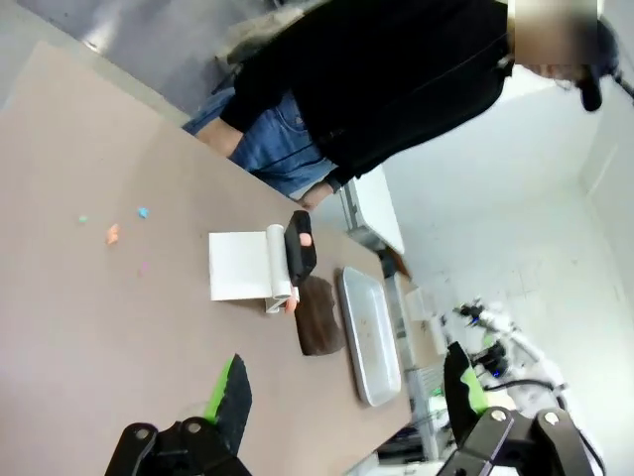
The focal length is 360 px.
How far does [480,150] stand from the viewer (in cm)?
289.5

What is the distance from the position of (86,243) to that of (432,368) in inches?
94.18

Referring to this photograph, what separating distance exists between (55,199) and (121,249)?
3.82 inches

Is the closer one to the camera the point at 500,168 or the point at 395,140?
the point at 395,140

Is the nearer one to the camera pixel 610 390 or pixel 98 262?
pixel 98 262

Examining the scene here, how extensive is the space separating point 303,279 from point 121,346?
256 mm

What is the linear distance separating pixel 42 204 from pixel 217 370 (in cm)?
29.6

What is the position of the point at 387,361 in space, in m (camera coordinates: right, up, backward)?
(0.211, -0.370, -1.022)

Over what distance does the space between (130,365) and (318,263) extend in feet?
1.779

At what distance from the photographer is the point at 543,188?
3.433m

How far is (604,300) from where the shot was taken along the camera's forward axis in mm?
2845

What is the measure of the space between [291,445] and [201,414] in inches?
7.77

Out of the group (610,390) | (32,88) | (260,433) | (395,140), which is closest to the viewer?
(32,88)

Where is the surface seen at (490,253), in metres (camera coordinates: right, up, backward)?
(1.914, -0.165, -3.657)

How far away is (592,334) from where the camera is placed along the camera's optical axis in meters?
2.828

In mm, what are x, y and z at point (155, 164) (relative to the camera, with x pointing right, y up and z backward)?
(-220, 101, -451)

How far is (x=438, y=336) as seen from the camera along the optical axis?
2.617m

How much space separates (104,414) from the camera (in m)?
0.278

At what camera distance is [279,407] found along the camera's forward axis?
52.2 cm

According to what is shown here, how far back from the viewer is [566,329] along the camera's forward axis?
9.861ft

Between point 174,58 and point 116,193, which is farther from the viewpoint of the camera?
point 174,58

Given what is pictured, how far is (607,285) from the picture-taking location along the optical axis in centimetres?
286.9

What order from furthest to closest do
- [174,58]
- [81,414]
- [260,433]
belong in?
[174,58] → [260,433] → [81,414]
